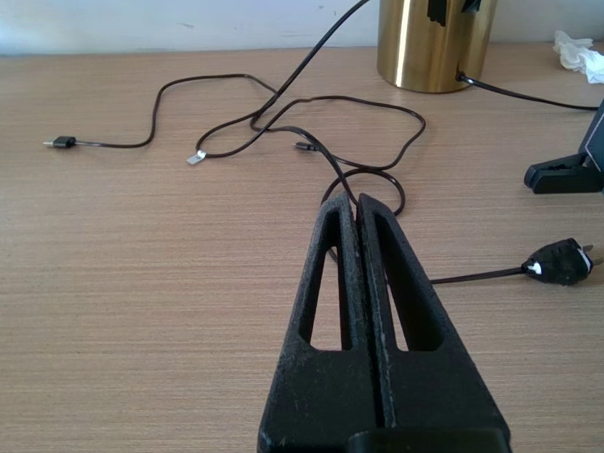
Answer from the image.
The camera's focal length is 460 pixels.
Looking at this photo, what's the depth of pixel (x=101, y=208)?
Roughly 15.7 in
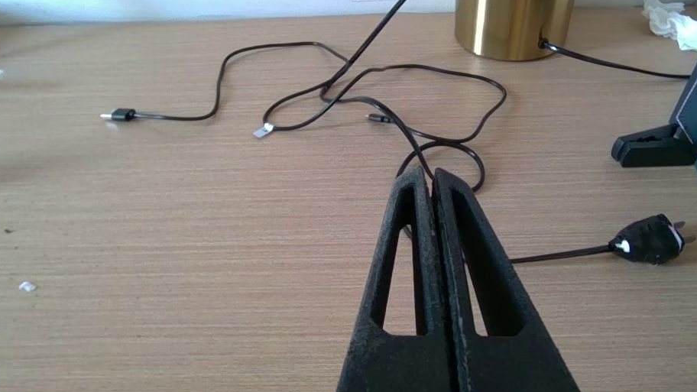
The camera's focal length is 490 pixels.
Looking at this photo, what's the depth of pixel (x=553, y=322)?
Roughly 11.7 in
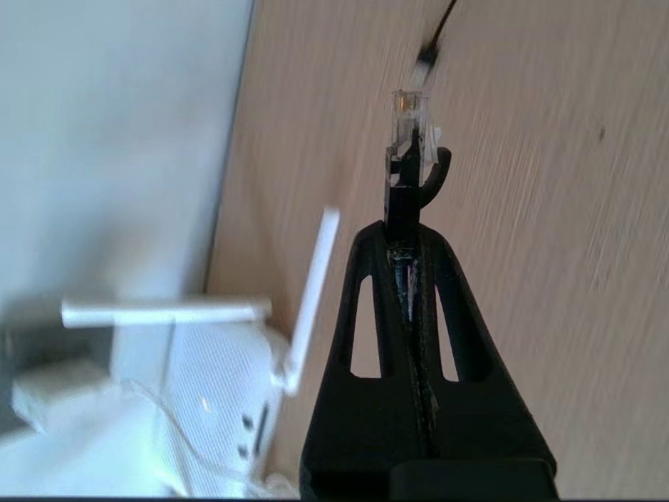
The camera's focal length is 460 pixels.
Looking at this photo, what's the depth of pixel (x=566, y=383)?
Roughly 12.6 in
